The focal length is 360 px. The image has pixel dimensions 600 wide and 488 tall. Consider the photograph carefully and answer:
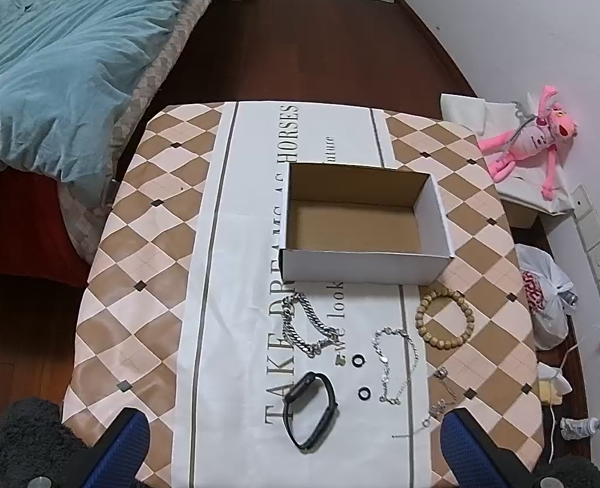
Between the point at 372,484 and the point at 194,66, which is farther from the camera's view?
the point at 194,66

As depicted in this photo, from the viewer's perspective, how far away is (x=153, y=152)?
50.9 cm

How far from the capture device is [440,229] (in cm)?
37.9

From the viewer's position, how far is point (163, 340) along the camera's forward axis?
357 millimetres

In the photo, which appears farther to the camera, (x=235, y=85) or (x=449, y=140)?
(x=235, y=85)

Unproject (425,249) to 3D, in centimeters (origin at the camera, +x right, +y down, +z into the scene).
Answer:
(15.5, 0.4, 42.2)

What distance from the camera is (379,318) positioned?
38.4 centimetres

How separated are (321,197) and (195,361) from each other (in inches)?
9.88

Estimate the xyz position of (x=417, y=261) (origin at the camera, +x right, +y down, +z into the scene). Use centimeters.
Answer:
(12.2, 1.5, 35.5)

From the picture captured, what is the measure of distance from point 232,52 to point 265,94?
1.400 ft

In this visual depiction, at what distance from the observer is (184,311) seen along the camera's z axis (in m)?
0.376

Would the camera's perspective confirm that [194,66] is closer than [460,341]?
No

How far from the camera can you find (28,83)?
15.48 inches

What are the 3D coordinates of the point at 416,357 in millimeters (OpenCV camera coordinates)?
(130, 121, 361)

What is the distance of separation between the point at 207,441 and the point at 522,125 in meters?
1.096

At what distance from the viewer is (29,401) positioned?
28.7 cm

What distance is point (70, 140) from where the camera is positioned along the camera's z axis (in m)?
0.424

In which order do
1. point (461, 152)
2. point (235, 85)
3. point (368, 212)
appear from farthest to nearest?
point (235, 85)
point (461, 152)
point (368, 212)

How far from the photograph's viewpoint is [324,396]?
1.100 feet

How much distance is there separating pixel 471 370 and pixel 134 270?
1.372ft

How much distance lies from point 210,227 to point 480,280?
35.1 centimetres

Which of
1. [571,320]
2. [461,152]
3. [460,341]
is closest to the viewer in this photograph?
[460,341]

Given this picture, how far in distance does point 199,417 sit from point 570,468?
0.496m
